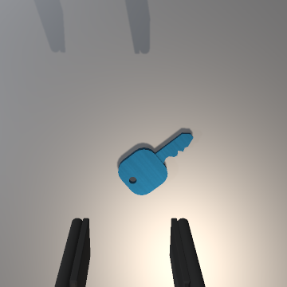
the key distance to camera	0.195 m.
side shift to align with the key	Right 0.010 m.
